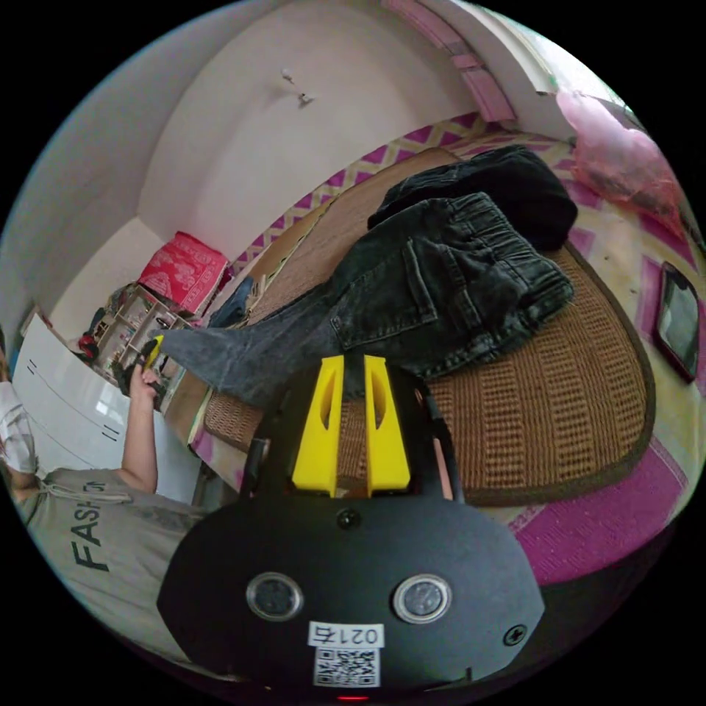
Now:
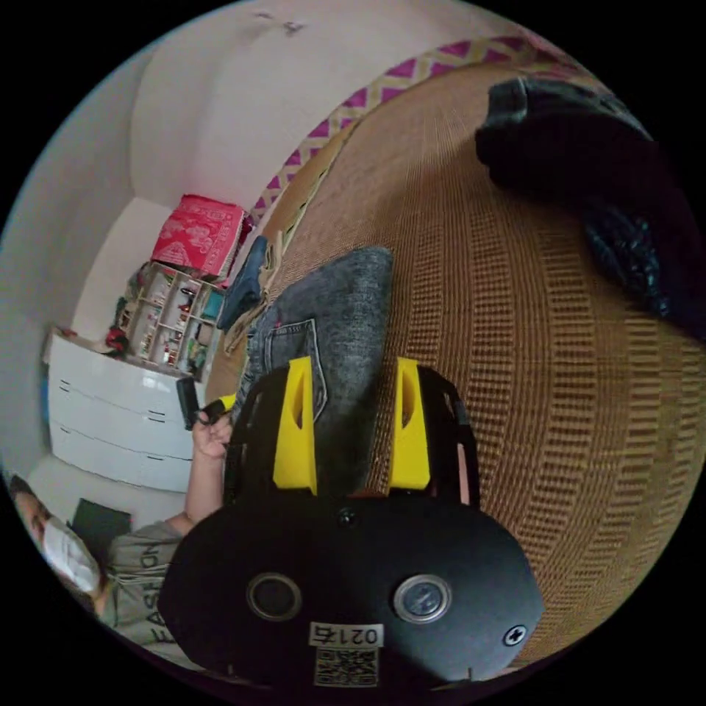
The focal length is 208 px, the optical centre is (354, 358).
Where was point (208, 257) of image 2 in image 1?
[188, 294]
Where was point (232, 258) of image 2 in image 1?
[209, 301]
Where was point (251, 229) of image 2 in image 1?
[231, 278]
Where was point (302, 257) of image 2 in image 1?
[278, 293]
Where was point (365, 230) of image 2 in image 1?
[322, 273]
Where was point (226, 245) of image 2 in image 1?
[206, 287]
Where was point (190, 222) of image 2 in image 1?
[179, 258]
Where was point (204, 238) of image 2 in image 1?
[188, 276]
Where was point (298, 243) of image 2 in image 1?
[276, 285]
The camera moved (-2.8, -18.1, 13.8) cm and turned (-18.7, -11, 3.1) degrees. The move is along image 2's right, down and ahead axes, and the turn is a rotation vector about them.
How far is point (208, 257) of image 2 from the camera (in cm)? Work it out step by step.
In image 1: (188, 294)
Lens distortion: too large to triangulate
Estimated depth ≈ 182.0 cm
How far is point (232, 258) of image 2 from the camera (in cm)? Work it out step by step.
In image 1: (209, 301)
Lens distortion: too large to triangulate
Estimated depth ≈ 201.3 cm
